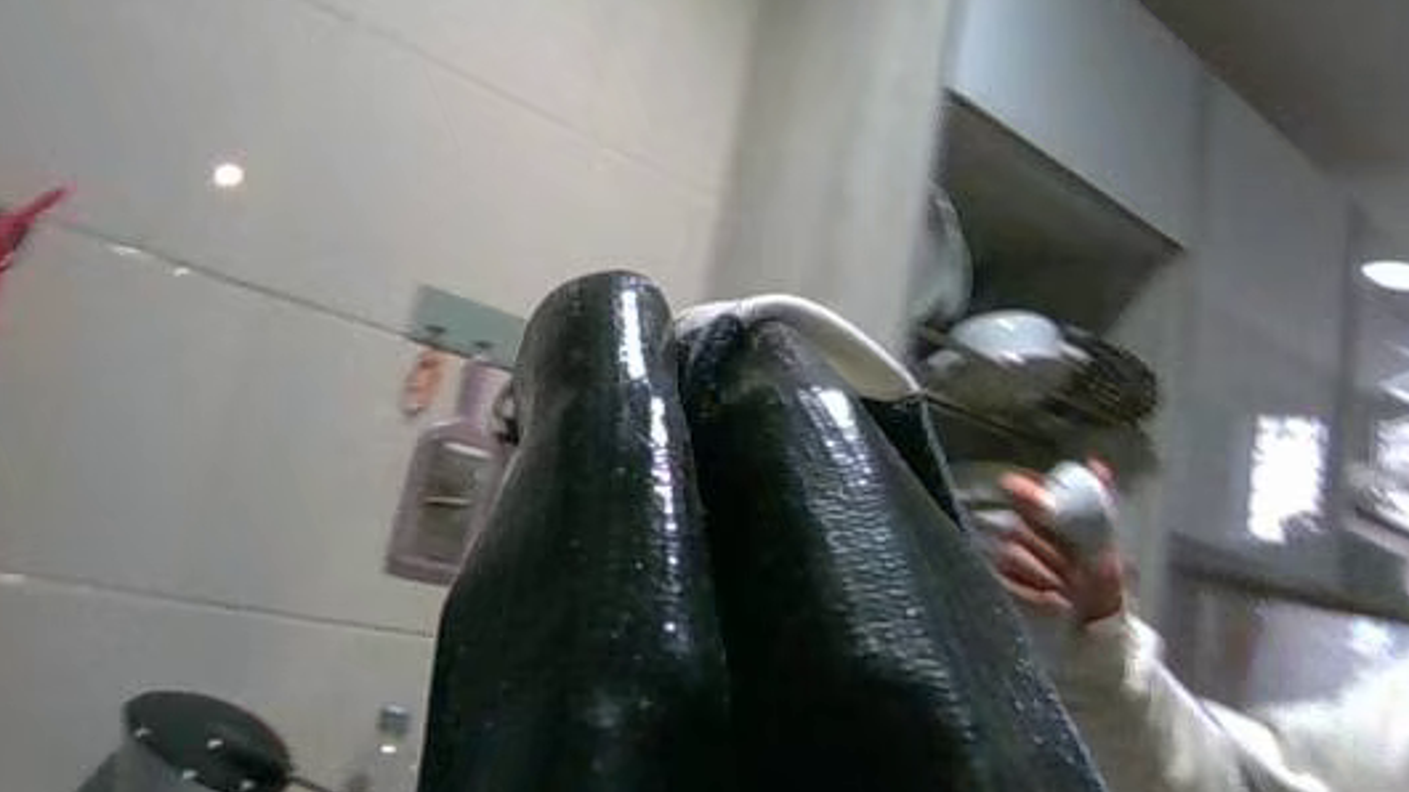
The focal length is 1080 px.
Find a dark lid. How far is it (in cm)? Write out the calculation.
Location: (206, 740)
Edges: (127, 709), (290, 774)
Apparent size = sqrt((290 - 127)^2 + (774 - 709)^2) = 175 px
Actual size: about 13.2 cm
Distance = focal length * actual size / apparent size = 1080 * 13.2 / 175 = 81.5 cm
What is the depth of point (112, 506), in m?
0.82
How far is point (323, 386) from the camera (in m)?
0.93
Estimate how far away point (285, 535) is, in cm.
90.4
